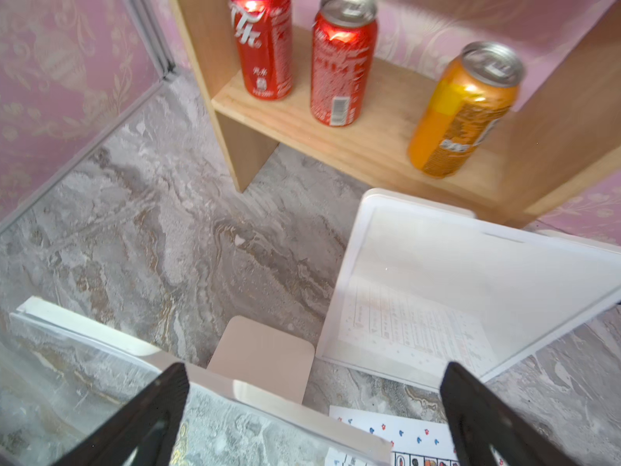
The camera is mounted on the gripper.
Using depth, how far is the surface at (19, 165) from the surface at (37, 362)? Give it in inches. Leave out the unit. 14.5
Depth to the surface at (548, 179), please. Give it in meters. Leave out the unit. 0.225
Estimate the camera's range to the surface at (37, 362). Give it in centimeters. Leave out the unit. 40.2
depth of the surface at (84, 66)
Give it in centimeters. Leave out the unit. 55.1
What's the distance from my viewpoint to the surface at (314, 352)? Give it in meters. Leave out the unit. 0.422
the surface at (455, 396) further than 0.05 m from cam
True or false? True
